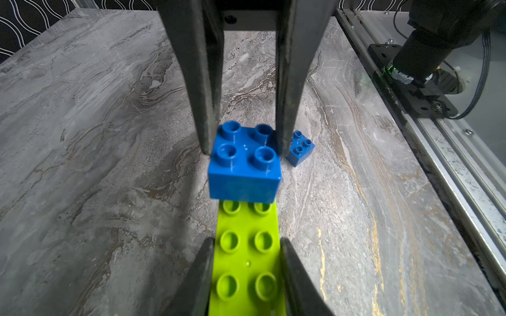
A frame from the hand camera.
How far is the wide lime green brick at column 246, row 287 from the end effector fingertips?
approx 2.1 cm
